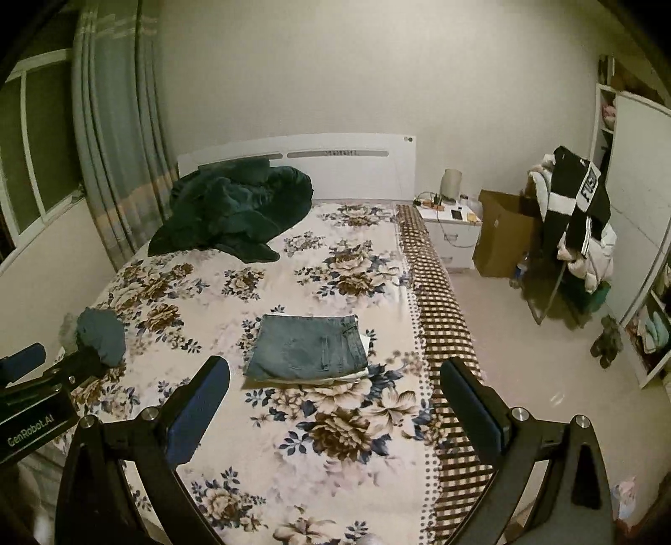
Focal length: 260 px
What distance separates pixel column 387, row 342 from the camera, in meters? That's 0.821m.
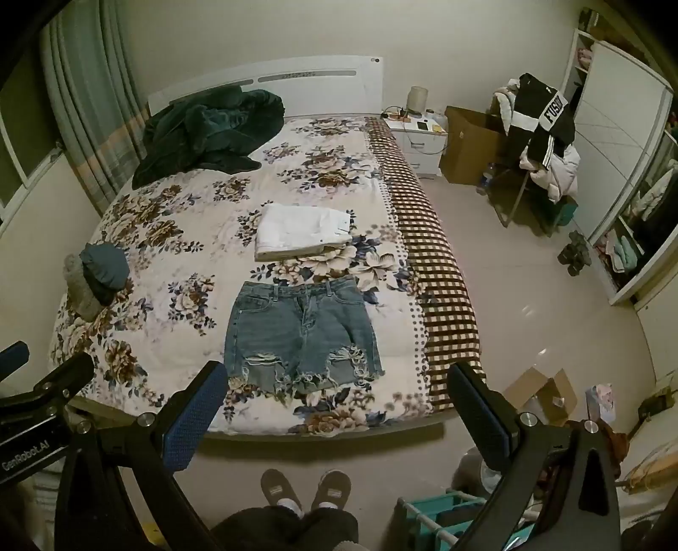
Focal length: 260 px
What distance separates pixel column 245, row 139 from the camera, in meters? That's 1.275m.
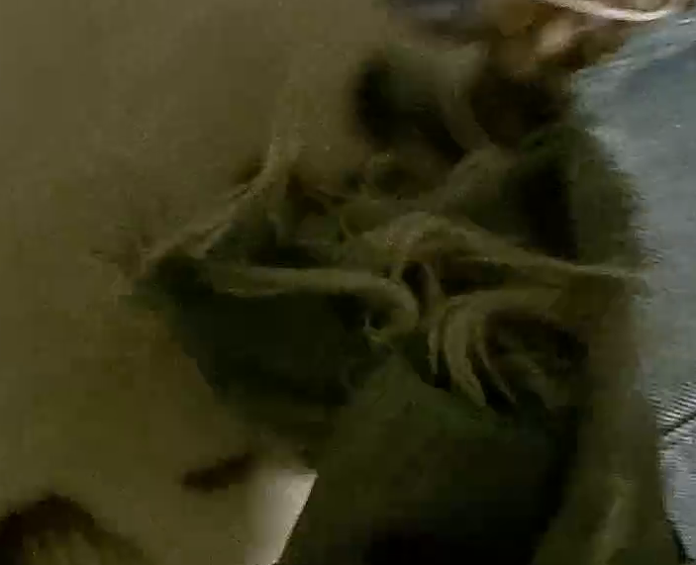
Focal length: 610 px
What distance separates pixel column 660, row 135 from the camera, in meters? That's 0.128m.
